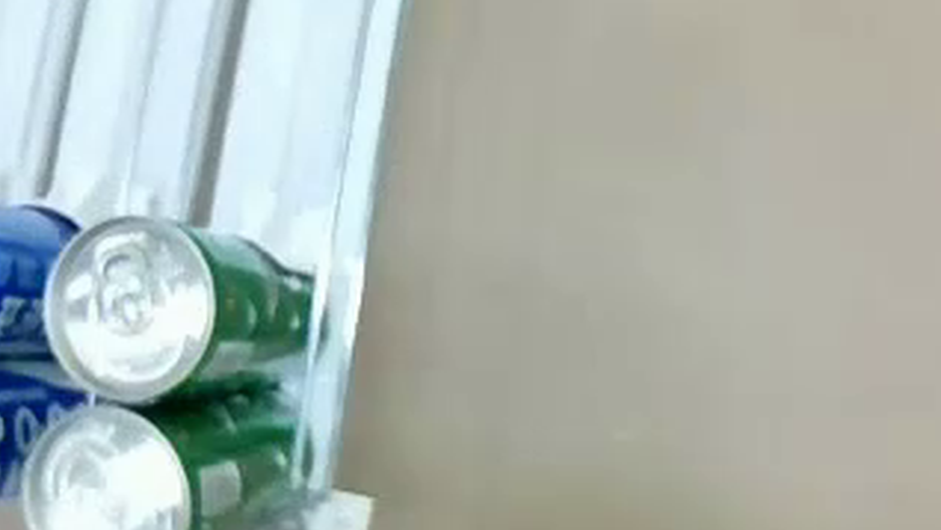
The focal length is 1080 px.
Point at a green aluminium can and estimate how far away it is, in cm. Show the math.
Pixel: (161, 306)
Edge pixels: (179, 226), (179, 392)
Size in the image = 392 - 226 = 166 px
True size ≈ 4.5 cm
Depth = focal length × true size / size in the image = 1080 × 4.5 / 166 = 29.3 cm
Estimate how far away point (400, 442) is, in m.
0.42
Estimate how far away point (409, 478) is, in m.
0.42
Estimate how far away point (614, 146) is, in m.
0.41
